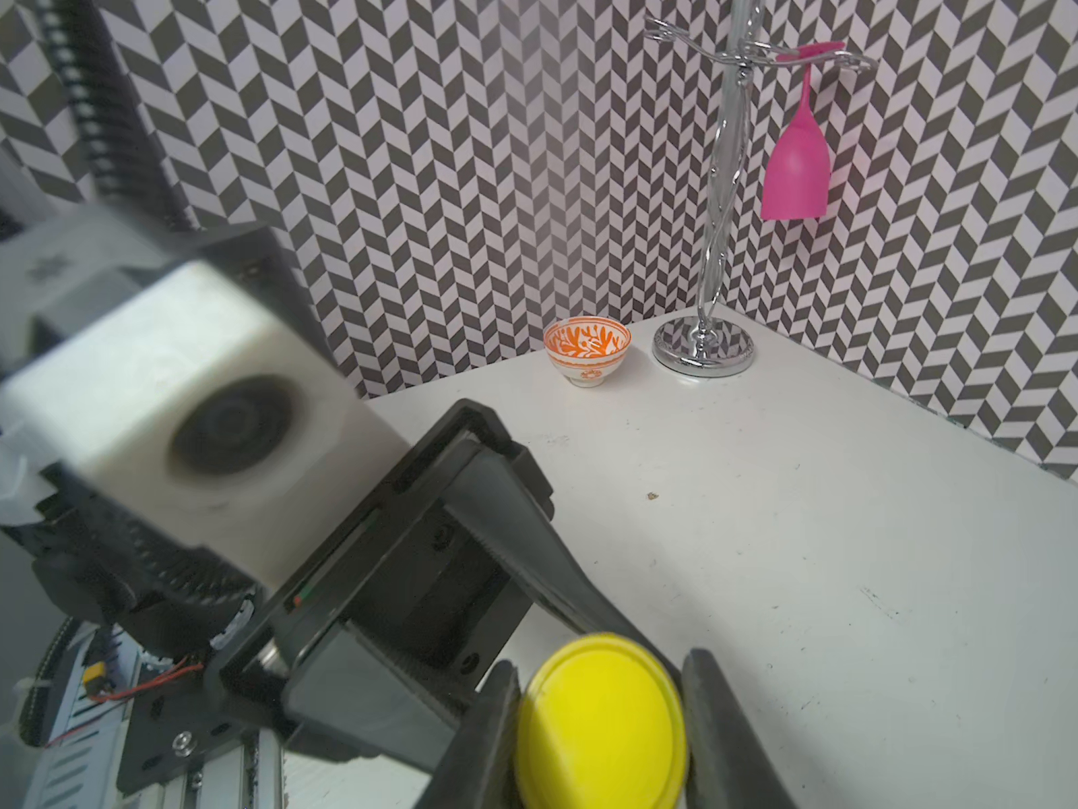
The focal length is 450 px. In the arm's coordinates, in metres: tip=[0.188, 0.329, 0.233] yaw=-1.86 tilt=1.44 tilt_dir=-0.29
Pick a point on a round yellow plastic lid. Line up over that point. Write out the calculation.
Round yellow plastic lid: at (597, 722)
Spot straight below the gripper: (581, 680)
Offset right in the picture ≈ 0.003 m
Offset up in the picture ≈ -0.011 m
Picture right, in the arm's axes = (cos(yaw), sin(yaw)) = (cos(-1.86), sin(-1.86)) = (-0.285, -0.958)
Picture up, in the arm's axes = (-sin(yaw), cos(yaw)) = (0.958, -0.285)
Move = offset right × picture right + offset up × picture up = 0.003 × (-0.285, -0.958) + (-0.011) × (0.958, -0.285) = (-0.011, 0.000) m
Goal = tip + move = (0.188, 0.329) + (-0.011, 0.000) = (0.177, 0.329) m
Length of the move = √((-0.011)² + 0.000²) = 0.011 m
Lined up before the move (within 0.02 m)? 0.011 < 0.02, so yes
